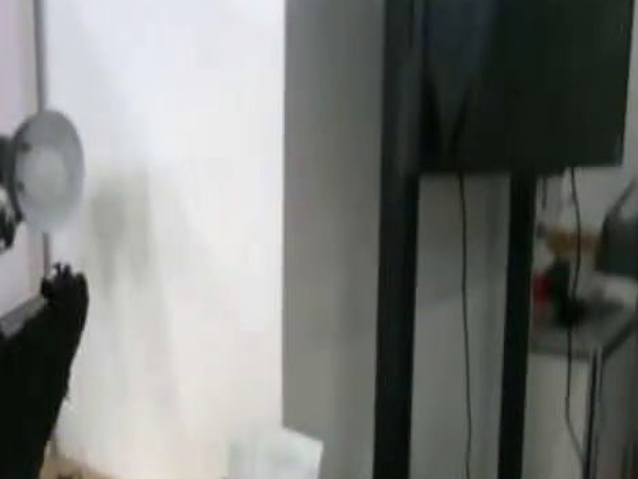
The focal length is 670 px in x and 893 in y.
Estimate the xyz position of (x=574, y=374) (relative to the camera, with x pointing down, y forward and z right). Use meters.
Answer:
(0.265, 1.725, 0.666)

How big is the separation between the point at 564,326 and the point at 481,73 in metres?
1.038

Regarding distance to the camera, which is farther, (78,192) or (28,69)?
(28,69)

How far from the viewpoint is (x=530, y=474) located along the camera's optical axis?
5.482 ft

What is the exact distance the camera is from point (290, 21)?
837 mm

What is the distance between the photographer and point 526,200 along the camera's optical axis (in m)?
1.332

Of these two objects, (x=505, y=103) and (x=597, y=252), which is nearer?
(x=505, y=103)

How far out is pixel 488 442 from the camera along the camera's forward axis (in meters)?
1.353

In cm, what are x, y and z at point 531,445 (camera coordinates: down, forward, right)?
(39.1, 166.0, 53.7)

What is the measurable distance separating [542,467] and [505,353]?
472 millimetres

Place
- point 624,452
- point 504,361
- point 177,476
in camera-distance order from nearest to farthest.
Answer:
point 177,476, point 504,361, point 624,452

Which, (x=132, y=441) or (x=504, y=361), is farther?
(x=504, y=361)

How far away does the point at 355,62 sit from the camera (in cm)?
93.4

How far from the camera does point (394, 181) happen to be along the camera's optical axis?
2.880 feet

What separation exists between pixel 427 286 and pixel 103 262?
532 millimetres

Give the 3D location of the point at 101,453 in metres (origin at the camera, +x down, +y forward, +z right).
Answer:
(0.274, 1.108, -0.371)

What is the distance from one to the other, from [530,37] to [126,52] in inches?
23.84

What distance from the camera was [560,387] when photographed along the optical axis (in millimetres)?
1694

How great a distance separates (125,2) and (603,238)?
1724mm

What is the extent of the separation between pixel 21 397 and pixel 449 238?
3.548 ft

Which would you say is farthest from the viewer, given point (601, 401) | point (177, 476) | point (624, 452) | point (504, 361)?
point (624, 452)

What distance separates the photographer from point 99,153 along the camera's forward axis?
3.493 ft

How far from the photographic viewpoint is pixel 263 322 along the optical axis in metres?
0.875
